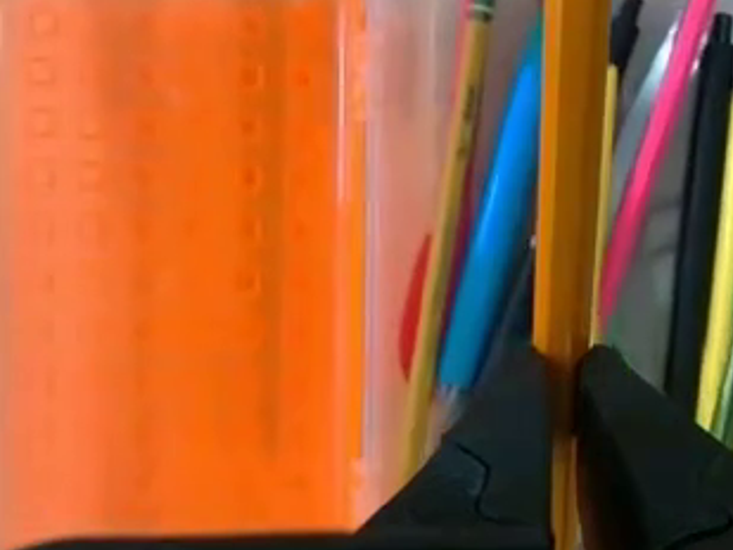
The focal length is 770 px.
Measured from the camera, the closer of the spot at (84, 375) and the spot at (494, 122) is the spot at (494, 122).
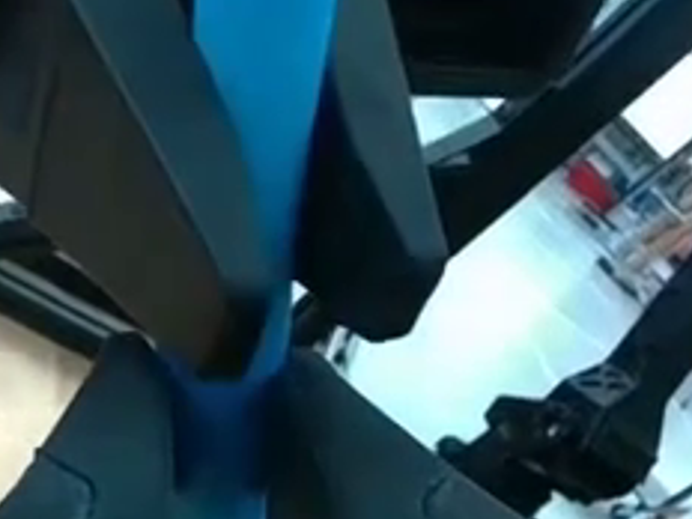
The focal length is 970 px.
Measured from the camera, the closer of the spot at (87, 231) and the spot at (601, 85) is the spot at (87, 231).
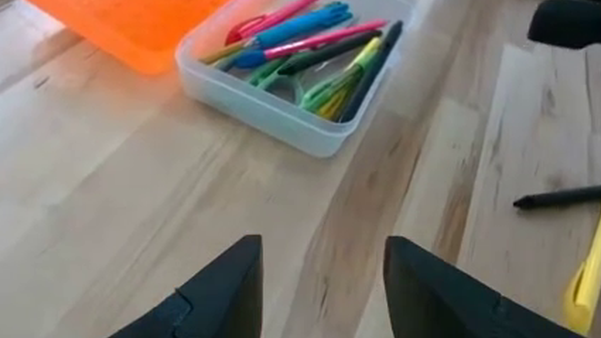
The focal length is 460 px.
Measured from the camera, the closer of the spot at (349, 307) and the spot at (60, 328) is the spot at (60, 328).
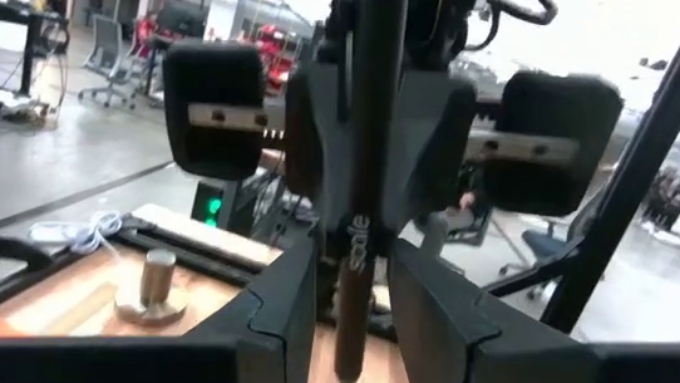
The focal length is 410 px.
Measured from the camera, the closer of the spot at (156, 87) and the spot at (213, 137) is the spot at (213, 137).
